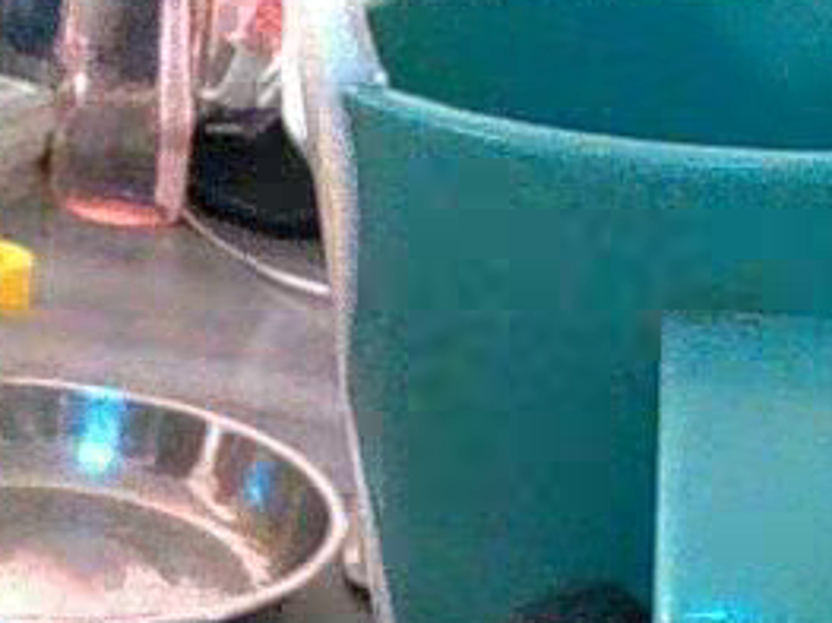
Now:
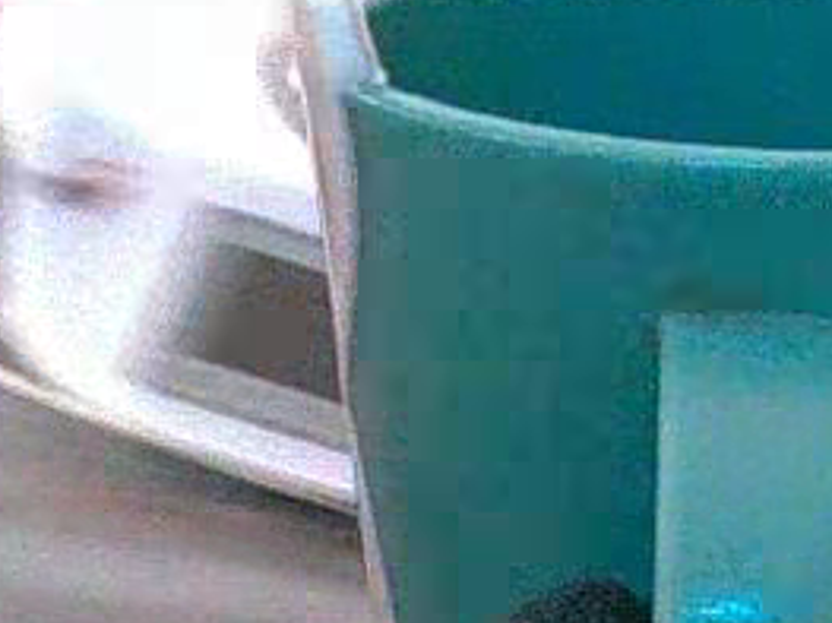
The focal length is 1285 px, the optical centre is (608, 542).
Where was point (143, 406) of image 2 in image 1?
hidden
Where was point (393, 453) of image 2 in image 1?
on the gripper
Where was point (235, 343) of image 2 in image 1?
hidden
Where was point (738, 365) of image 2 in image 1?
moved
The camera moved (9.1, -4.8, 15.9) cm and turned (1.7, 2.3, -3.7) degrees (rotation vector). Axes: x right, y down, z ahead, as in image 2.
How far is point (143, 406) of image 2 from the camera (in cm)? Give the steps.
Same point in image 1: hidden, so can't triangulate
Estimated depth ≈ 47.9 cm
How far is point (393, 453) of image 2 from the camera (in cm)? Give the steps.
Same point in image 1: it moves with the camera, so can't triangulate
Estimated depth ≈ 11.8 cm
